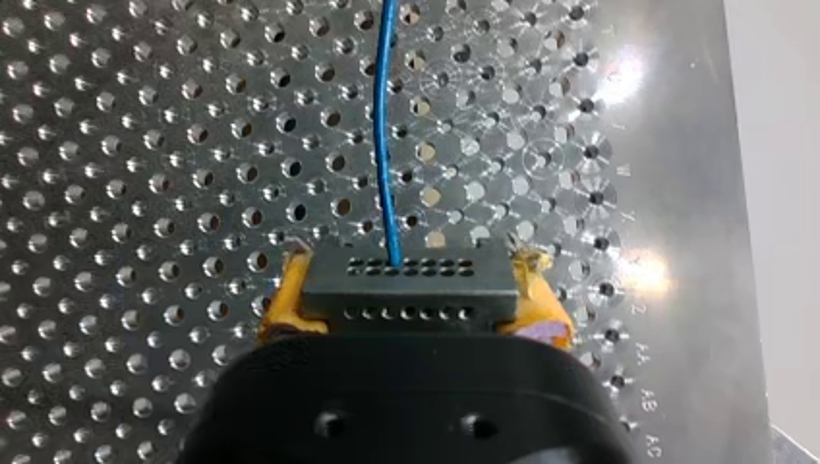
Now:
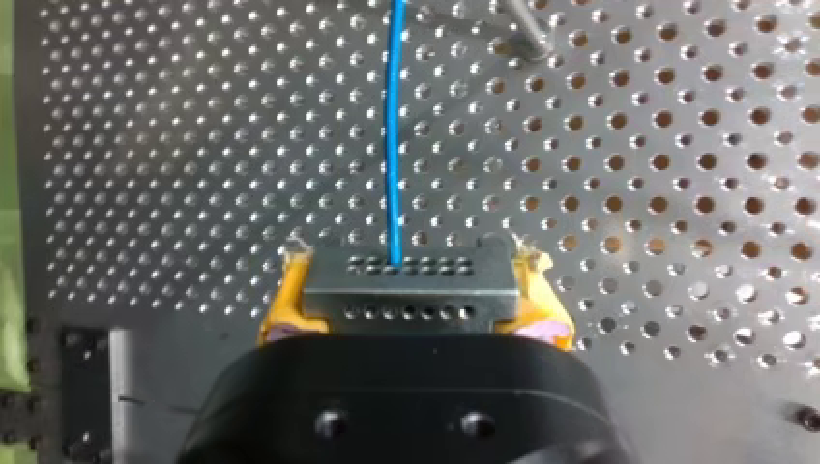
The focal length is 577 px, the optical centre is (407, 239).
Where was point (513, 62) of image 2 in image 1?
out of view
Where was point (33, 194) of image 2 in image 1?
out of view
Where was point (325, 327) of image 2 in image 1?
moved
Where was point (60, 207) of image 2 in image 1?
out of view
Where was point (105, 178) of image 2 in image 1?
out of view
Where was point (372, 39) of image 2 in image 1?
out of view
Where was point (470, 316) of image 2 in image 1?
moved
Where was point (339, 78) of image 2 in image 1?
out of view
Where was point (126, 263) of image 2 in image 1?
out of view
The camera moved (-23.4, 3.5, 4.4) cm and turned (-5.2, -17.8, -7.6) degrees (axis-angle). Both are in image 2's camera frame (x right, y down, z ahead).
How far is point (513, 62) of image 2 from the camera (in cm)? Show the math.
In image 1: out of view, so can't triangulate
Depth by eye ≈ 30.0 cm
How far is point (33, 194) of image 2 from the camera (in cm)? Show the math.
In image 1: out of view, so can't triangulate
Depth by eye ≈ 43.2 cm
